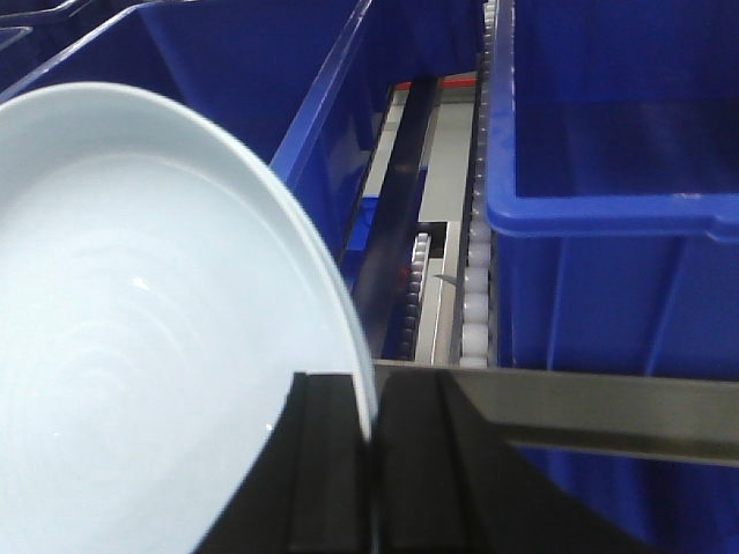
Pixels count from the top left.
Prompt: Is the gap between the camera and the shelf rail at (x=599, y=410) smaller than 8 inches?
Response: No.

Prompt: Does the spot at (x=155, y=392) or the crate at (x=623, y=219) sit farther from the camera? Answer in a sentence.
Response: Seen from the camera, of the spot at (x=155, y=392) and the crate at (x=623, y=219) the further one is the crate at (x=623, y=219).

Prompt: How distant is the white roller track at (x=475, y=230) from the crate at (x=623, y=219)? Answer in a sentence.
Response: The 3D distance between the crate at (x=623, y=219) and the white roller track at (x=475, y=230) comes to 11.2 inches.

